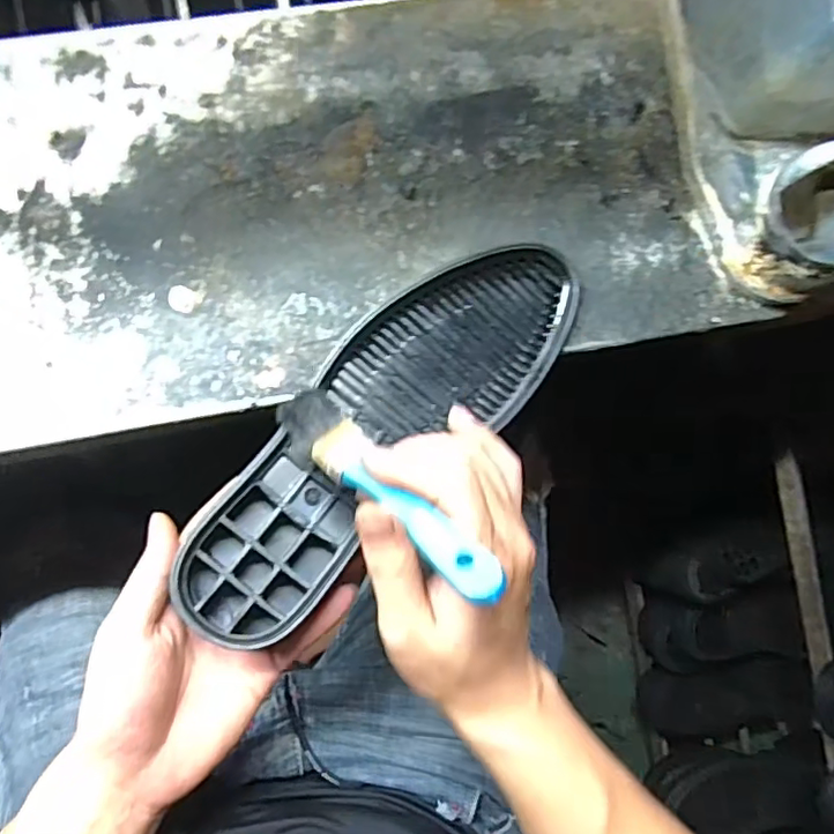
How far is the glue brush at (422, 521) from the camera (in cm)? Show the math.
Opposite edges: (284, 403), (493, 605)
Actual span parallel to the image plane: about 13.7 cm
Span in pixels = sqrt((493 - 284)^2 + (605 - 403)^2) = 291 px
Focal length: about 660 px
Depth = focal length * actual span / span in pixels = 660 * 13.7 / 291 = 31.1 cm
